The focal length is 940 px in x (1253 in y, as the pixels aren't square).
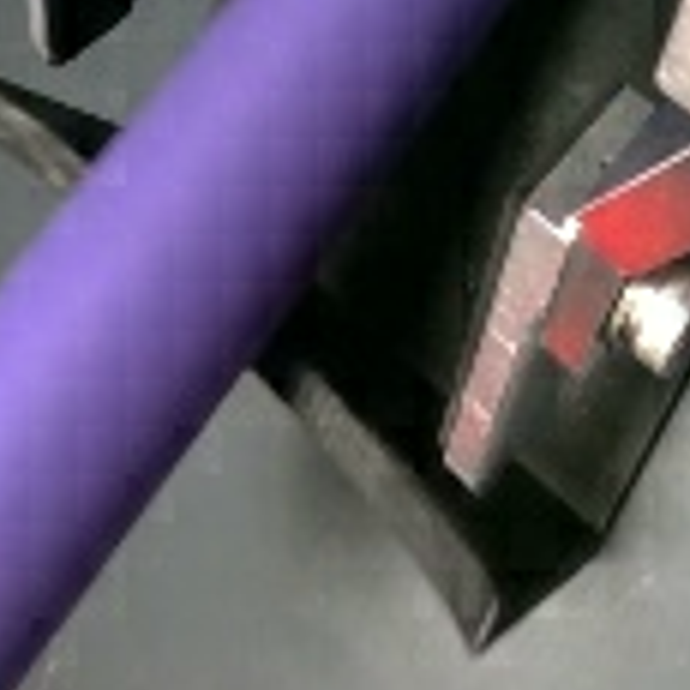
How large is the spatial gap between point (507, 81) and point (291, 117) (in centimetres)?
7.1

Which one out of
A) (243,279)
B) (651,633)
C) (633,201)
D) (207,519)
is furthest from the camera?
(207,519)

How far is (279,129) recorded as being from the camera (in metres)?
0.134

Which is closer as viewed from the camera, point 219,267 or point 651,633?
point 219,267

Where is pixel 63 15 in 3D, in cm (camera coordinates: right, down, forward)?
(-5.2, -4.6, 17.0)

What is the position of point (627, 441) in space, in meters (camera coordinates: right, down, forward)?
(0.051, 0.013, 0.180)

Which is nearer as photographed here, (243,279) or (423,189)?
(243,279)

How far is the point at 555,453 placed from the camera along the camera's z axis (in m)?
0.185

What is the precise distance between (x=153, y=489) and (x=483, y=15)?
0.078 m

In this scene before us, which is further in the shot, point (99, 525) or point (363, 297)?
point (363, 297)

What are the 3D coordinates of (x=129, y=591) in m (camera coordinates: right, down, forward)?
(-0.055, 0.047, 0.234)

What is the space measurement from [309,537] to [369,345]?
0.143ft

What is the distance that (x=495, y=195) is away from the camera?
0.192 metres

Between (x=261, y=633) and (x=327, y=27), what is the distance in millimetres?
118

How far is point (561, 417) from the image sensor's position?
7.29 inches

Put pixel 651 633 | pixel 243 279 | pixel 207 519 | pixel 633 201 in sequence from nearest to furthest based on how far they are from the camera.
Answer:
pixel 633 201 < pixel 243 279 < pixel 651 633 < pixel 207 519

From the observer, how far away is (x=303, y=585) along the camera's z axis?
21.4 cm

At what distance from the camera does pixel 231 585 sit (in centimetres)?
22.2

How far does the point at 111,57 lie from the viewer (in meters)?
0.241

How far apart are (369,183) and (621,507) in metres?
0.075

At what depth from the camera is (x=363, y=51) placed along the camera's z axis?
0.461 ft

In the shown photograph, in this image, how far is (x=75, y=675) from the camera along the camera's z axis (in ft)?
0.788
